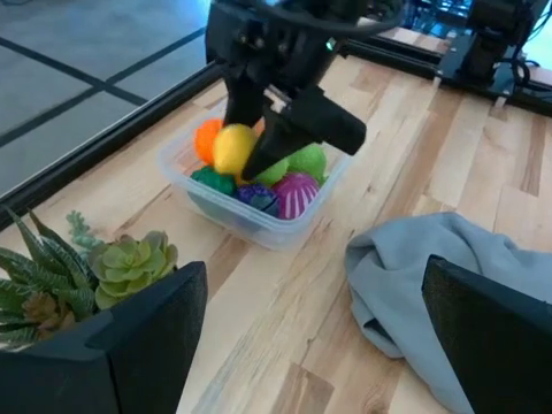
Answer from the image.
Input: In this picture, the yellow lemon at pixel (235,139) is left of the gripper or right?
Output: Left.
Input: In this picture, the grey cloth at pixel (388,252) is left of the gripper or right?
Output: Right.
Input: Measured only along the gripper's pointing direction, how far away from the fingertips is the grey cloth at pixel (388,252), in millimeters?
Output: Approximately 205 millimeters.
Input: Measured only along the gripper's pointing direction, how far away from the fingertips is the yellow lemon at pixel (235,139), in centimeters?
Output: Approximately 24.2 centimeters.
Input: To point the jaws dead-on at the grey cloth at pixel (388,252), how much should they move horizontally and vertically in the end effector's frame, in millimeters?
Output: 87 millimeters to the right and 94 millimeters down.
